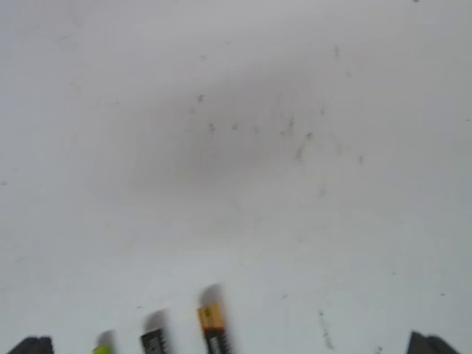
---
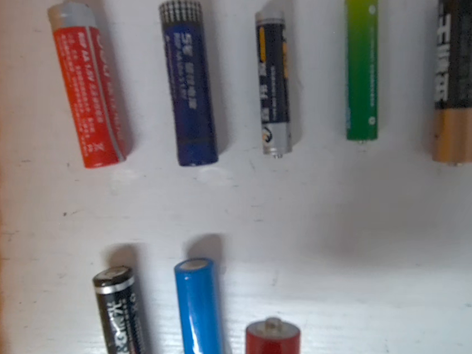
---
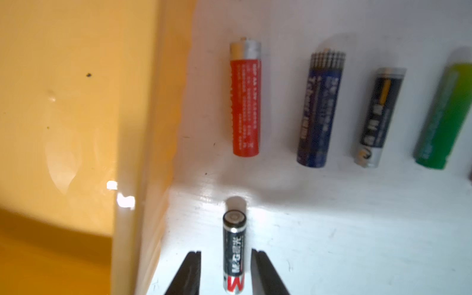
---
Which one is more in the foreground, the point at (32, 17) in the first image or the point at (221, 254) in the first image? the point at (221, 254) in the first image
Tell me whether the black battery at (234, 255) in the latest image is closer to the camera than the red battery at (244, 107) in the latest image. no
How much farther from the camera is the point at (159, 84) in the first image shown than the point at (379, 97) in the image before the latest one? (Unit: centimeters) 16.7 centimeters
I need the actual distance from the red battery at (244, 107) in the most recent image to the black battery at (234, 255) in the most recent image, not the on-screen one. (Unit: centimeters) about 7.6 centimeters
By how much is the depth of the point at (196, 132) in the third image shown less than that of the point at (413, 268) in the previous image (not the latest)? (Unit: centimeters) 2.4 centimeters
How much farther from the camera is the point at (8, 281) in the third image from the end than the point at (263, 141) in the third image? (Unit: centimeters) 13.7 centimeters
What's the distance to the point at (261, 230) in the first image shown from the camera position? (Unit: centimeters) about 26.1 centimeters
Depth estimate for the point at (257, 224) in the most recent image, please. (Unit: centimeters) about 11.9 centimeters
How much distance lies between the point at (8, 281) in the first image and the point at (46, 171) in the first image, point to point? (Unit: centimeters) about 7.0 centimeters
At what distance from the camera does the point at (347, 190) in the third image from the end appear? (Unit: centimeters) about 27.3 centimeters
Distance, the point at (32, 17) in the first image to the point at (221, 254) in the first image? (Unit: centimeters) about 24.5 centimeters
